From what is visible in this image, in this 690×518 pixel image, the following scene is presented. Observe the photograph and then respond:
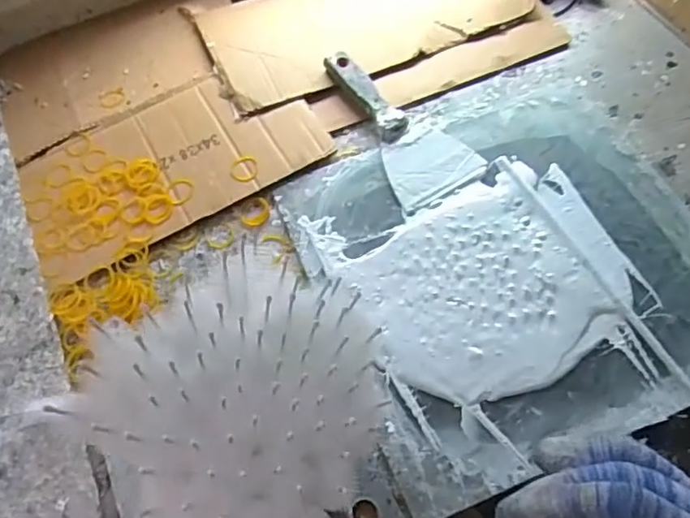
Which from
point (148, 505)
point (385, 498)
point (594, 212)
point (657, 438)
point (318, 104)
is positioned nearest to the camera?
point (148, 505)

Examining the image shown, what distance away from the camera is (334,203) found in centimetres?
56.5

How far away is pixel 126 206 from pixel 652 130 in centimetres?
53.1

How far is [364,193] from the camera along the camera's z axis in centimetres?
56.8

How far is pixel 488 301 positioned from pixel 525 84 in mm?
263

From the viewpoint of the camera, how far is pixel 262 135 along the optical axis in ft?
1.97

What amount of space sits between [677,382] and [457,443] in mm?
181

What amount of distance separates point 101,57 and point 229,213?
27.9 cm

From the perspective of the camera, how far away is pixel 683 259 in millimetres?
514

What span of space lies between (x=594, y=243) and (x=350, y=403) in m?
0.34

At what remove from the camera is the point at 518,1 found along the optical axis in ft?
2.13

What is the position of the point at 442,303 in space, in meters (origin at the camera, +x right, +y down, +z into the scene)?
(0.086, 0.039, 0.507)

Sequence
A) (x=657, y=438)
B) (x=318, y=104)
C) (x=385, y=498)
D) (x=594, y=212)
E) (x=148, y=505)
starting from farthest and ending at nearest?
(x=657, y=438), (x=318, y=104), (x=594, y=212), (x=385, y=498), (x=148, y=505)

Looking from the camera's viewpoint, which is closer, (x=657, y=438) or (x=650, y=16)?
(x=650, y=16)

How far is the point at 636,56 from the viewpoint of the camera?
2.060 ft

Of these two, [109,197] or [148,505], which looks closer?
[148,505]

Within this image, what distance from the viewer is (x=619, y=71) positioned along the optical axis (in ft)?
2.04

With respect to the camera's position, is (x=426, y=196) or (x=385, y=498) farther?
(x=426, y=196)

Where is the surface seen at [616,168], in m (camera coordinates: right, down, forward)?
(0.264, -0.088, 0.562)

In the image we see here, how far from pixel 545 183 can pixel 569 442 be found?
33.3 cm

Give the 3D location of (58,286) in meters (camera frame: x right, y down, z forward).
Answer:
(-0.267, 0.025, 0.539)

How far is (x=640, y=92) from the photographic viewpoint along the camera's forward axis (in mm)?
605

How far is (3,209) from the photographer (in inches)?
22.72
